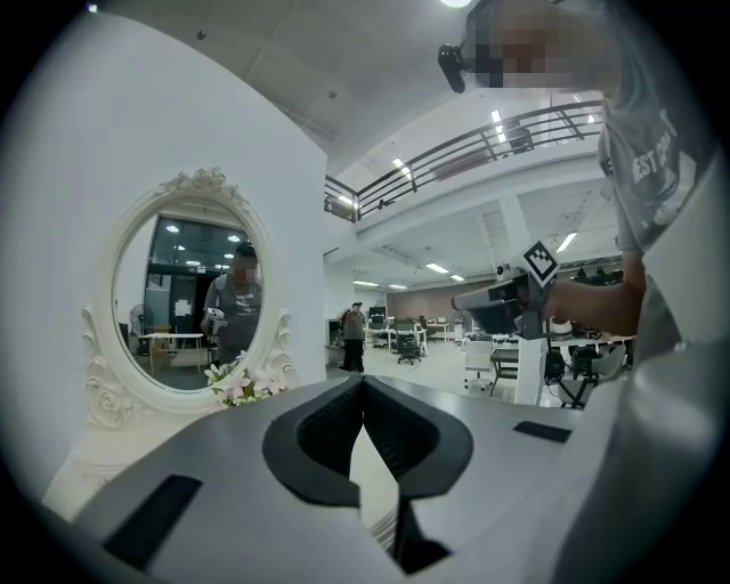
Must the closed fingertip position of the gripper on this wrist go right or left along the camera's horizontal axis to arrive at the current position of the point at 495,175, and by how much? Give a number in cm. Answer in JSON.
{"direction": "right", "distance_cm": 153.6}

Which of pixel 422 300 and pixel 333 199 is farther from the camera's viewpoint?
pixel 422 300

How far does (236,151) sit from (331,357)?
3.787 meters

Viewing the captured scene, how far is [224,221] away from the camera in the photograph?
1.421 ft

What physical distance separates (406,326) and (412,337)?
0.362m

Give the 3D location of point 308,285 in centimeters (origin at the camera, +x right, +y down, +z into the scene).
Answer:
(-20.6, -2.6, 64.2)

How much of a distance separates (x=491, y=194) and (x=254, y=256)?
237.3 cm

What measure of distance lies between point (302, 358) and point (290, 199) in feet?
2.010

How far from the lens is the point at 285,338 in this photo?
1.725ft

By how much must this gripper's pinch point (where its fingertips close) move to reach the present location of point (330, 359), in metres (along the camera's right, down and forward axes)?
(-0.727, 1.452, 3.553)

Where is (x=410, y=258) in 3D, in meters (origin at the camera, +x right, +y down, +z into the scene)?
(1.175, -0.847, 4.129)

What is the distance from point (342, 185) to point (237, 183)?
315.4 cm

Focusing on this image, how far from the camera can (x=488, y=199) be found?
1.604 metres

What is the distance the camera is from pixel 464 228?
2.581 m

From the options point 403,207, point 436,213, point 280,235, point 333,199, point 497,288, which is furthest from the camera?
point 333,199

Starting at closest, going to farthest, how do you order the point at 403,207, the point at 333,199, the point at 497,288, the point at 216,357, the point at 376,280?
the point at 497,288 → the point at 216,357 → the point at 403,207 → the point at 333,199 → the point at 376,280

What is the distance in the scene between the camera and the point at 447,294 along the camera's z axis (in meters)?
5.194

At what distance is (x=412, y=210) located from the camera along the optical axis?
232.8 cm

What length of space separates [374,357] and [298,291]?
15.147ft

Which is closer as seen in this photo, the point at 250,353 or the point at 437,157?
the point at 250,353

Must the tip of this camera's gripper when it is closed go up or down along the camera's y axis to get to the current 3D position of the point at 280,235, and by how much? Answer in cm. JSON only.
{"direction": "up", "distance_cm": 25.5}

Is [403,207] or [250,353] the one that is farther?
[403,207]

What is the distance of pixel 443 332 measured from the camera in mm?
5255

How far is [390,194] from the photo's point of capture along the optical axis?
2.959m

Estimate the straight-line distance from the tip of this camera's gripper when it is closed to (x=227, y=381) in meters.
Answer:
0.455

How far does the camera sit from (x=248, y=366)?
1.348ft

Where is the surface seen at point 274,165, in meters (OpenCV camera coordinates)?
(-0.347, -0.500, 0.546)
